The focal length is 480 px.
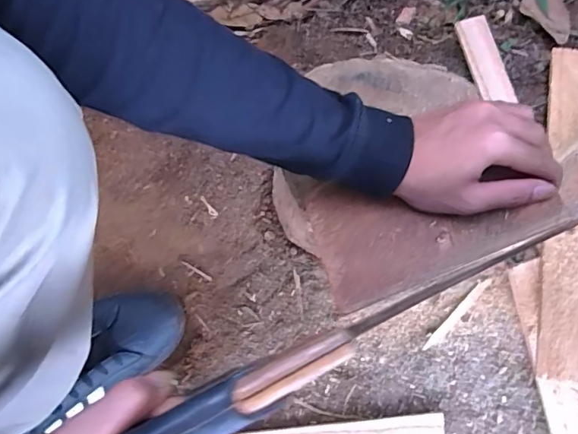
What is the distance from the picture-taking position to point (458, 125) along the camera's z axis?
334 mm

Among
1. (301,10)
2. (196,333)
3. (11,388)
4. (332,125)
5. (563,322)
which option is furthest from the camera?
(301,10)

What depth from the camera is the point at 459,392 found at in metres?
0.485

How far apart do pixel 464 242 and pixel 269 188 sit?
273 mm

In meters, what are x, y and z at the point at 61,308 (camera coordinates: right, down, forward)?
(-0.147, 0.060, 0.326)

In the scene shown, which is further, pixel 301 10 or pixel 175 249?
pixel 301 10

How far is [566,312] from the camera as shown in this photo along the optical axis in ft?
1.446

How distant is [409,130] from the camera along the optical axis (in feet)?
1.170

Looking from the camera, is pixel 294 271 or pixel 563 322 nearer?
pixel 563 322

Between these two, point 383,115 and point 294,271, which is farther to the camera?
point 294,271

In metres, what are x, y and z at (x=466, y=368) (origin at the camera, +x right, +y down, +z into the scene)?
(0.191, 0.163, 0.486)

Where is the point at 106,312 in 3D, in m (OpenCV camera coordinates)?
(-0.200, 0.107, 0.549)

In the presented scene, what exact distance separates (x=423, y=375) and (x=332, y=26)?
51.4cm

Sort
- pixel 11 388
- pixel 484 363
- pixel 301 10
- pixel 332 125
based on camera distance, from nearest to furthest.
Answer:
pixel 332 125, pixel 11 388, pixel 484 363, pixel 301 10

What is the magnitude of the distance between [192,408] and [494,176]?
25.7cm

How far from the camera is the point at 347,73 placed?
433mm

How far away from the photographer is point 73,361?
1.372ft

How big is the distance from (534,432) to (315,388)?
9.63 inches

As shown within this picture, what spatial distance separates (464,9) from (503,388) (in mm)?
523

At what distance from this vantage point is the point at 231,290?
55.0 centimetres

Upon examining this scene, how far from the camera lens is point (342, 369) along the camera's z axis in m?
0.507

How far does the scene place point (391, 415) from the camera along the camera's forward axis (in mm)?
490

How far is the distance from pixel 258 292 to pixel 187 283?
8.8 centimetres
